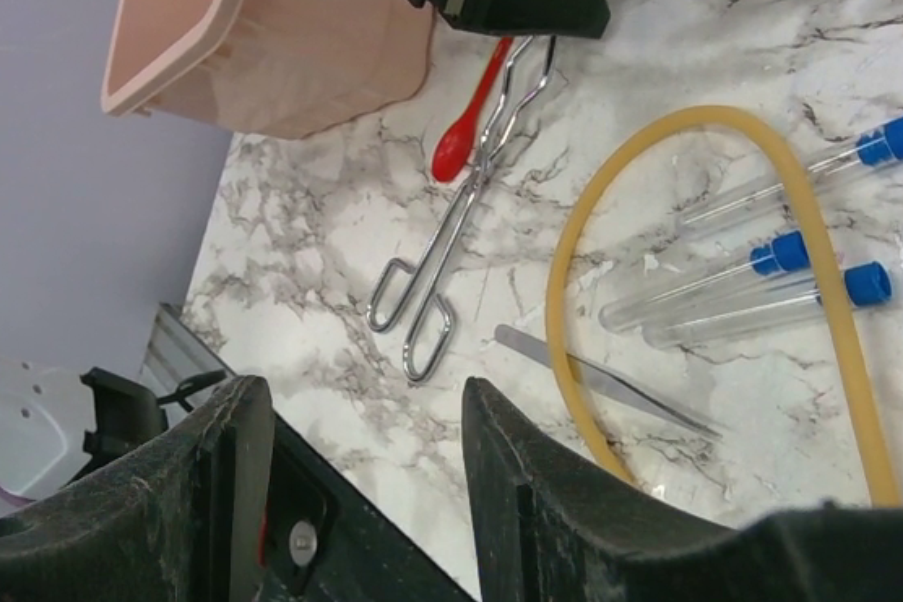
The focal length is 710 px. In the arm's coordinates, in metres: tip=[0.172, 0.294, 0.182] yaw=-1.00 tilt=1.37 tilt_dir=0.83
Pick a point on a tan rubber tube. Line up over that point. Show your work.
Tan rubber tube: at (702, 114)
Spot straight below the gripper: (752, 463)
Gap right in the image: about 0.012 m, ignoring height (the point only appears left of the landing spot because of the viewpoint)
Gap up in the image: about 0.134 m
Image right, in the arm's axes = (cos(yaw), sin(yaw)) = (cos(-1.00), sin(-1.00)) = (0.540, -0.841)
Image up, in the arm's axes = (-sin(yaw), cos(yaw)) = (0.841, 0.540)
Move = gap right * image right + gap up * image up = 0.012 * (0.540, -0.841) + 0.134 * (0.841, 0.540) = (0.119, 0.062) m
Goal = tip + move = (0.172, 0.294) + (0.119, 0.062) = (0.291, 0.356) m
Distance to move = sqrt(0.119^2 + 0.062^2) = 0.134 m
Lined up to begin with (within 0.02 m)? 0.134 >= 0.02, so no
